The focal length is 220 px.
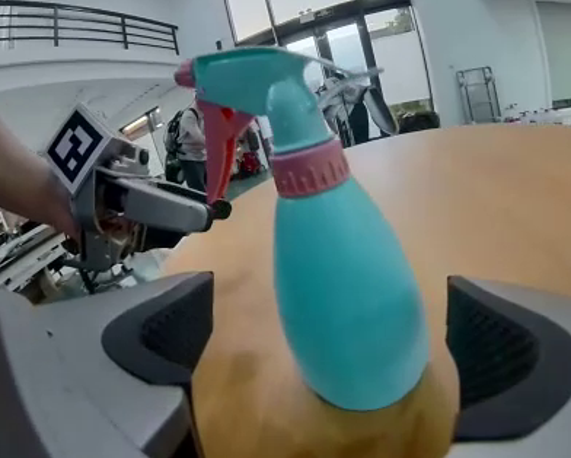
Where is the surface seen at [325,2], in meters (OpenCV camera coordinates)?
(0.493, -3.607, 2.320)

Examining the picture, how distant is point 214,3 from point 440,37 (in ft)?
13.34

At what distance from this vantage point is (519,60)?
151.1 centimetres

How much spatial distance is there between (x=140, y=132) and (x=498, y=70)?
309.79 inches

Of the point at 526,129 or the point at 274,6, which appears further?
the point at 274,6

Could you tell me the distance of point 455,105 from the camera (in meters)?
2.37

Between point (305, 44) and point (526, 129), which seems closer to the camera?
point (526, 129)

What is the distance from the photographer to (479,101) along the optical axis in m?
2.11

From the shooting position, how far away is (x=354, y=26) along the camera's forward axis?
7.948 ft

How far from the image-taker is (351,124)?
1.50 meters

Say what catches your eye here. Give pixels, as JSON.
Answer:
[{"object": "teal spray bottle", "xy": [340, 282]}]

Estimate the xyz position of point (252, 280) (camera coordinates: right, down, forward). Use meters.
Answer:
(-0.038, 0.059, 0.260)

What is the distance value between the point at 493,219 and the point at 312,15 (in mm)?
4166

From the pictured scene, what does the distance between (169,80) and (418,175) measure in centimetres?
468.9

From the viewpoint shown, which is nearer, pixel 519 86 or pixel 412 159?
pixel 412 159

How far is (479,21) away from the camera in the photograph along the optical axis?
1475 mm

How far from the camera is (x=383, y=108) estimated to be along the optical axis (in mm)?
1388

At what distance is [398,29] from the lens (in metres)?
2.23
